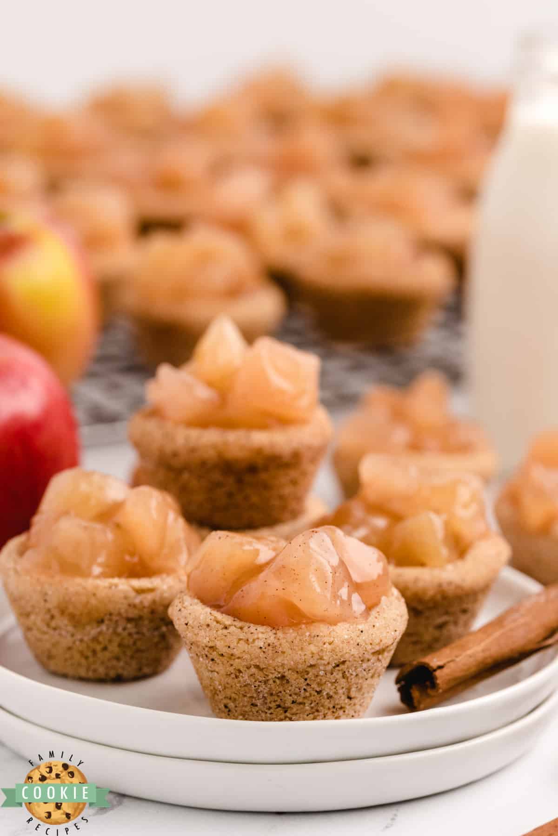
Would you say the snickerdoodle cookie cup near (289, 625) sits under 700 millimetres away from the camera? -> yes
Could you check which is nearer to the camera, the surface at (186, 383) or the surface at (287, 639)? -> the surface at (287, 639)
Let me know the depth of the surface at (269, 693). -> about 376 millimetres
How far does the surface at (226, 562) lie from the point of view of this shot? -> about 379 millimetres
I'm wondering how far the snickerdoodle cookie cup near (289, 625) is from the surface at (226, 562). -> about 21 millimetres
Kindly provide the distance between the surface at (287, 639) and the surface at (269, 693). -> about 15 millimetres
